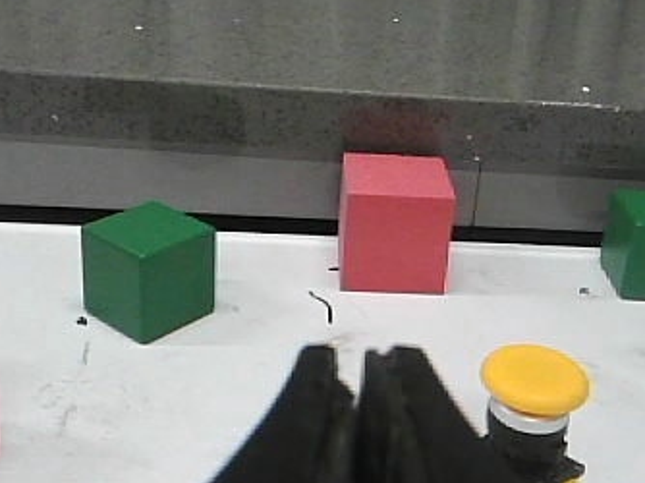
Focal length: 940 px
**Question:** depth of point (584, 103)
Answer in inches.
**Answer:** 22.0 in

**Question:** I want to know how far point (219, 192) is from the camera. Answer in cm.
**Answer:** 59.2 cm

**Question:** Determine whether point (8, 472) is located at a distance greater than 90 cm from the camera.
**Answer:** no

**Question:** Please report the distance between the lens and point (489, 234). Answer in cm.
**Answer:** 60.5 cm

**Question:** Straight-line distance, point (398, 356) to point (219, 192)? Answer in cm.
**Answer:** 48.4 cm

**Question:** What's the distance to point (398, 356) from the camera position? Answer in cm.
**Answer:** 11.6 cm

